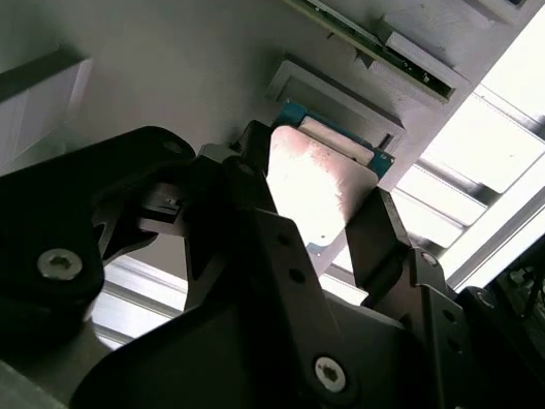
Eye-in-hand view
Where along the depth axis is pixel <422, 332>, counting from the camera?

From the lens, pixel <422, 332> is about 3 inches away.

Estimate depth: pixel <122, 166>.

From the viewpoint of this photo, pixel <122, 166> is 4 inches away.

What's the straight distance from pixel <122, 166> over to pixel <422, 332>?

Taking depth into account, pixel <122, 166> and pixel <422, 332> are 3 inches apart.

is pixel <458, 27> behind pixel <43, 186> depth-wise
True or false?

True.

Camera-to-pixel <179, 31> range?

In camera coordinates, pixel <179, 31> has a depth of 6 inches.

